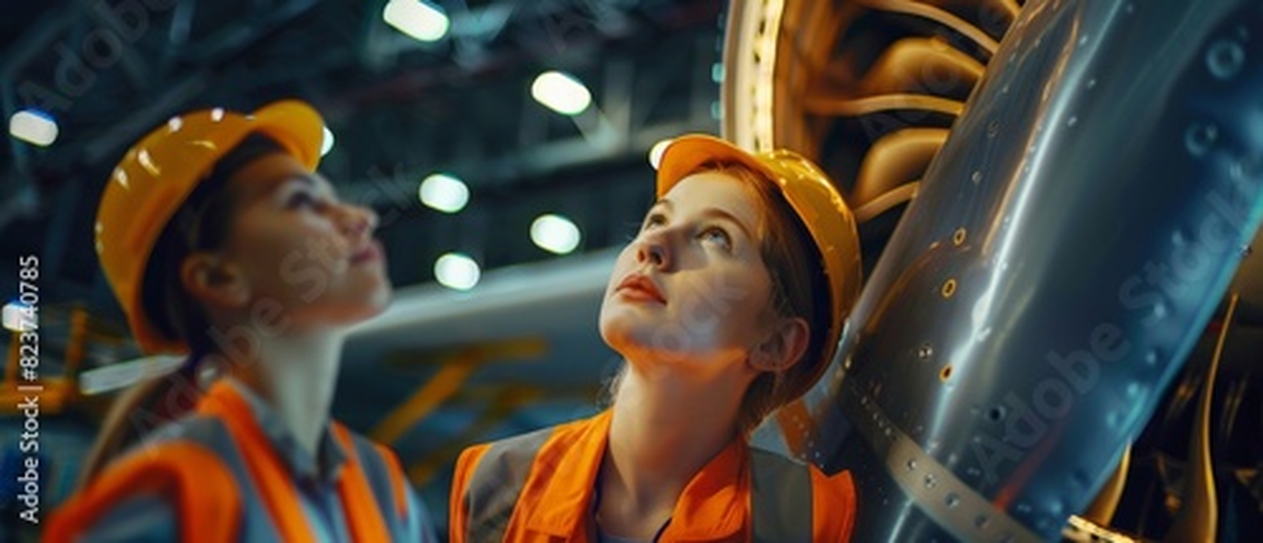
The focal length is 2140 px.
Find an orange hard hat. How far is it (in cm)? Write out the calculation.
Location: (804, 205)
Endpoints: (688, 135), (860, 284)
Apparent size = sqrt((860 - 688)^2 + (284 - 135)^2) = 228 px
Real size: about 24.0 cm
Distance from the camera = focal length * real size / apparent size = 2140 * 24.0 / 228 = 225.3 cm
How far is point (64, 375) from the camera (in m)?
1.89
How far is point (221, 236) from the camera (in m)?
1.82
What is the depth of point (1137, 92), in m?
2.29
